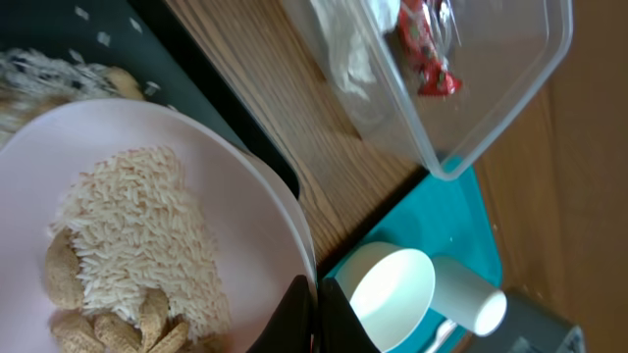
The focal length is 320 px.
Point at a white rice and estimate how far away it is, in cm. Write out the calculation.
Position in the image: (130, 210)
Opposite edges: (80, 278), (207, 229)
Size in the image = √((207 - 80)² + (278 - 229)²) = 136 px
Actual size ≈ 4.9 cm
Depth = focal length · actual size / size in the image = 320 · 4.9 / 136 = 11.5 cm
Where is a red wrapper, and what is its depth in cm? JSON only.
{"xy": [426, 55], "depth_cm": 25.9}
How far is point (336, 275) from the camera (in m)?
0.33
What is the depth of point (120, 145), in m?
0.11
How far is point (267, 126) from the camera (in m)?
0.26
